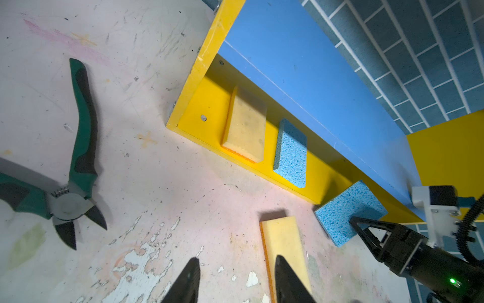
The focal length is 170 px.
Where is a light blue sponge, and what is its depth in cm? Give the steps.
Location: (290, 155)
Edges: (289, 181), (291, 123)
Size in the image = √((291 - 289)² + (181 - 123)²) = 58 px
Physical size ≈ 11.9 cm
Depth = focal length × physical size / size in the image = 170 × 11.9 / 58 = 34.9 cm
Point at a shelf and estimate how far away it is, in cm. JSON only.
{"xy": [301, 68], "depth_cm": 18.7}
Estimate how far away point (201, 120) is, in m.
0.26
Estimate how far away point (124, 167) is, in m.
0.20
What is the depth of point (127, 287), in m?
0.17
